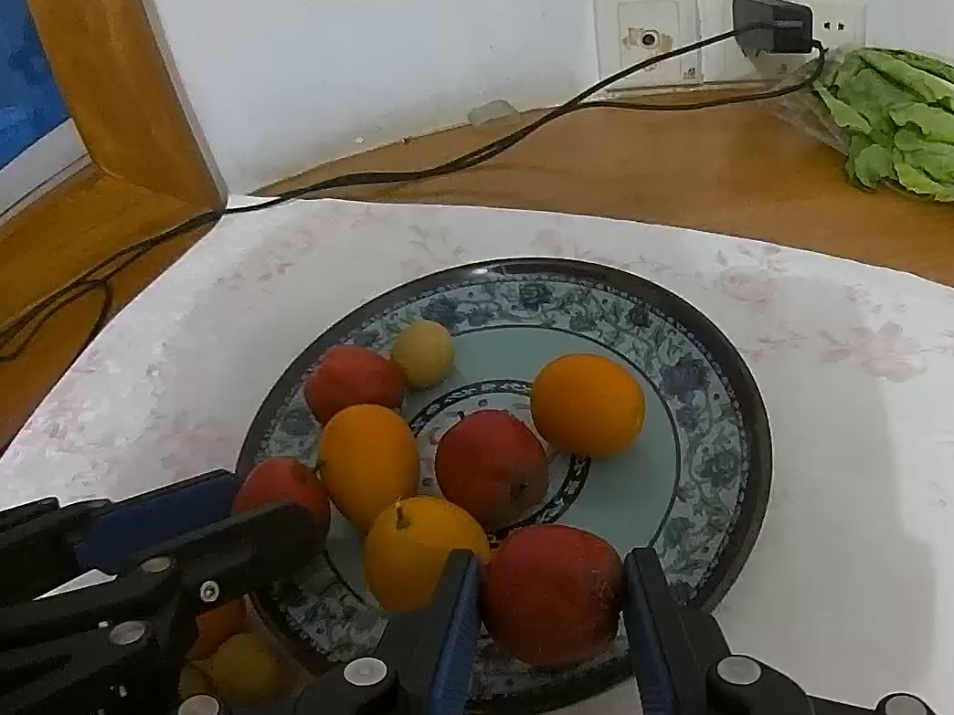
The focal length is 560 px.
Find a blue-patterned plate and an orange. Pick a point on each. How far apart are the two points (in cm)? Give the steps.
Blue-patterned plate: at (689, 493), depth ≈ 16.4 cm
Orange: at (588, 403), depth ≈ 16.0 cm
Difference in the image plane ≈ 4.1 cm
Depth difference = 16.4 - 16.0 = 0.4 cm
Distance = sqrt(difference in the image plane^2 + depth difference^2) = sqrt(4.1^2 + 0.4^2) = 4.1 cm
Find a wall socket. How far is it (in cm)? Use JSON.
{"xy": [836, 15], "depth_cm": 36.8}
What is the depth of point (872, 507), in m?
0.158
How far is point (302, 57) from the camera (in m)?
0.331
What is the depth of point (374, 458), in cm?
15.4
